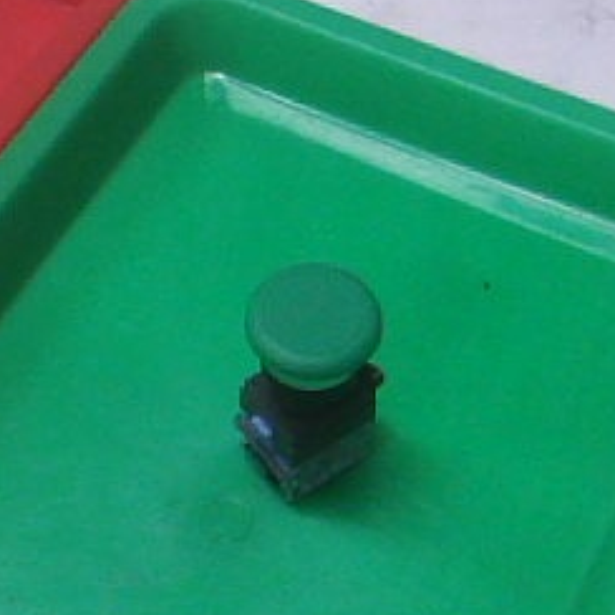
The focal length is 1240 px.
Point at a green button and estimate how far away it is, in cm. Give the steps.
Location: (313, 313)
Edges: (248, 327), (381, 327)
Size in the image = 381 - 248 = 133 px
Actual size: about 3.6 cm
Depth = focal length * actual size / size in the image = 1240 * 3.6 / 133 = 33.6 cm
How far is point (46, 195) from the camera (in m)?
0.432
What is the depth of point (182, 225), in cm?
44.7
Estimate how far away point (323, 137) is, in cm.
46.8
